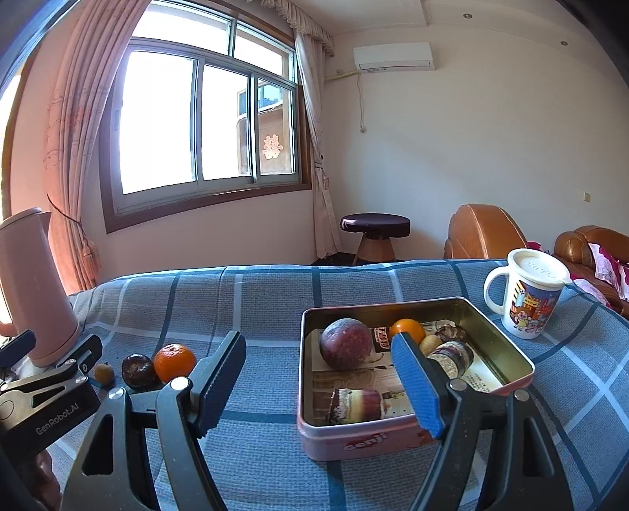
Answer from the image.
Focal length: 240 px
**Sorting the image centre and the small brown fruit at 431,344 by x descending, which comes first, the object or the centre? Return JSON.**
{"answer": "the object"}

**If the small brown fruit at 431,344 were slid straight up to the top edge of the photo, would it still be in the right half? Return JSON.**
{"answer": "yes"}

